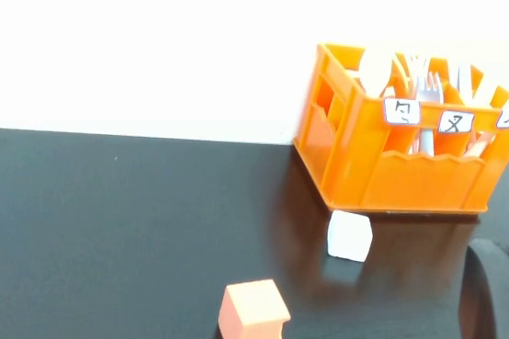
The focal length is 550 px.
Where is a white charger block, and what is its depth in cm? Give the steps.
Location: (350, 235)
Opposite edges: (344, 259), (354, 213)
Size in the image = sqrt((354 - 344)^2 + (259 - 213)^2) = 47 px
Real size: about 4.5 cm
Distance = focal length * real size / size in the image = 550 * 4.5 / 47 = 52.7 cm
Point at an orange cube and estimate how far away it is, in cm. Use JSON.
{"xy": [254, 313], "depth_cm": 38.1}
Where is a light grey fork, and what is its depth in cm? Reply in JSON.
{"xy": [429, 90], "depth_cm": 56.2}
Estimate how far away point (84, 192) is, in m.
0.506
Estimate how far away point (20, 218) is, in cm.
45.9
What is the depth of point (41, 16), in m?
0.524
